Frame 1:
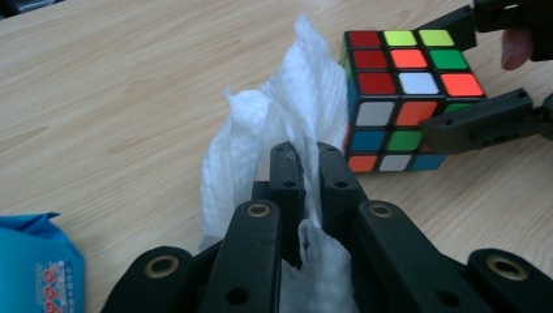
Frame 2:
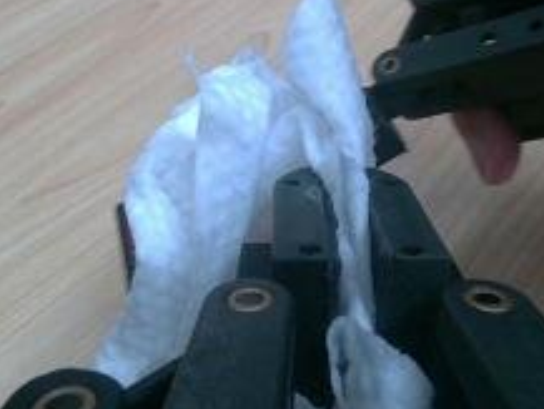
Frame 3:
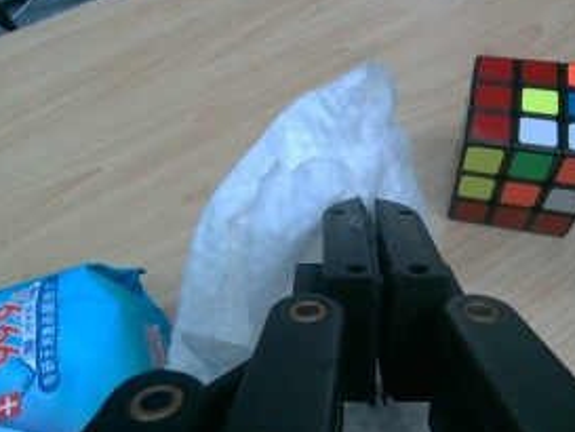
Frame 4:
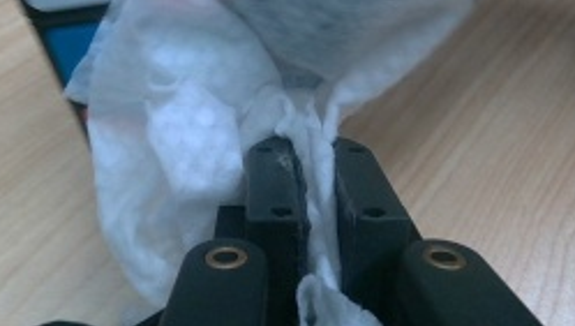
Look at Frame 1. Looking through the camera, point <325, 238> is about 78 millimetres away.
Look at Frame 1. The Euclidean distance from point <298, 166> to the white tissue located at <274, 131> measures 20 millimetres.
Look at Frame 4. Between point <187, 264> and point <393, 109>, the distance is 113 millimetres.
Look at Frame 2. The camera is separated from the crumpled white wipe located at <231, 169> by 103 millimetres.
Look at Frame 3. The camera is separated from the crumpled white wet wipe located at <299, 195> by 125 millimetres.
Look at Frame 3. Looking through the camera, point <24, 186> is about 285 millimetres away.
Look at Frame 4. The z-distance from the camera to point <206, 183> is 91 millimetres.
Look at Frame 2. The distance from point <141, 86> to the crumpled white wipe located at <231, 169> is 171 millimetres.
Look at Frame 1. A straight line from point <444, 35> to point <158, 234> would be 192 millimetres long.
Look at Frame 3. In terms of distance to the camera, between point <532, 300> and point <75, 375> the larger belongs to point <532, 300>.
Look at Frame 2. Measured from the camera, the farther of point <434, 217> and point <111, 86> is point <111, 86>.
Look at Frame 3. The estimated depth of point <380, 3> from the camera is 336 millimetres.
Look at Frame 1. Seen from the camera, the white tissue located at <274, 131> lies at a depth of 105 millimetres.
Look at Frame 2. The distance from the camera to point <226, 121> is 106 millimetres.
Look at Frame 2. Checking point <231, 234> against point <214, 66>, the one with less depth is point <231, 234>.
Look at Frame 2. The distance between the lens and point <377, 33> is 275 millimetres.
